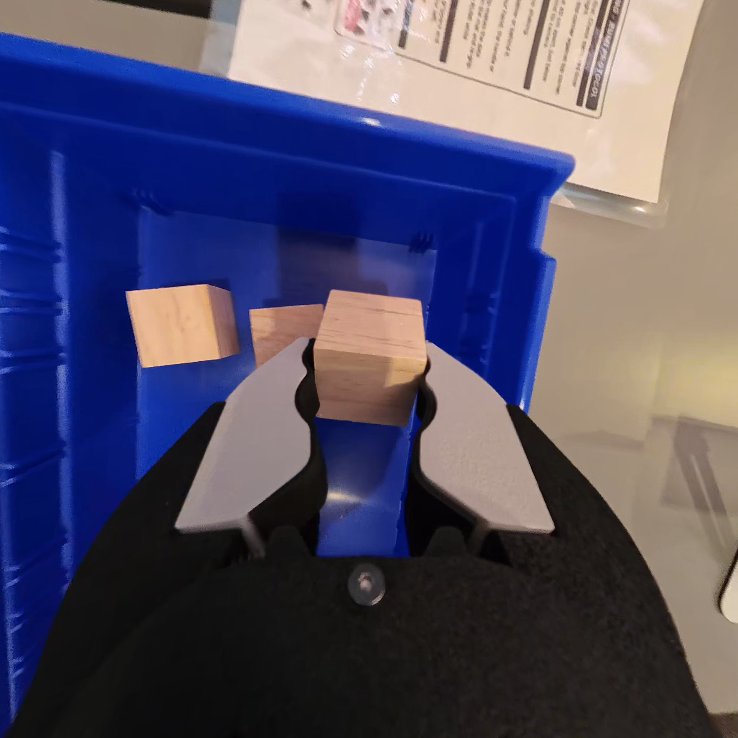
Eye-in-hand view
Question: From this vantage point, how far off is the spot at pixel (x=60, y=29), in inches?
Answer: Its depth is about 6.6 inches.

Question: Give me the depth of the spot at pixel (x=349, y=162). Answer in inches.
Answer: 4.7 inches.

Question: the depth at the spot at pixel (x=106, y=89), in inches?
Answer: About 3.8 inches.

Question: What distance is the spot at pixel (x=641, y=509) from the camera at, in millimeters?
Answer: 302 millimeters from the camera.

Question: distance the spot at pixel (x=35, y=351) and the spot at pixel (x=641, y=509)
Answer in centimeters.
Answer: roughly 46.5 centimeters

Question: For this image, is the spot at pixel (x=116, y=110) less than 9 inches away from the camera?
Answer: Yep

